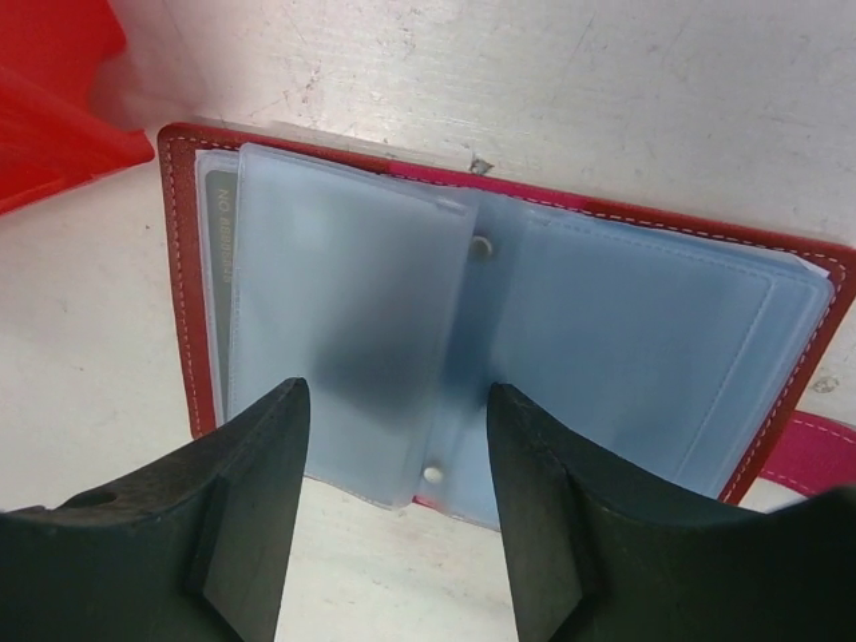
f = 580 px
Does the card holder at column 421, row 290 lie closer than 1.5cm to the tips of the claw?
no
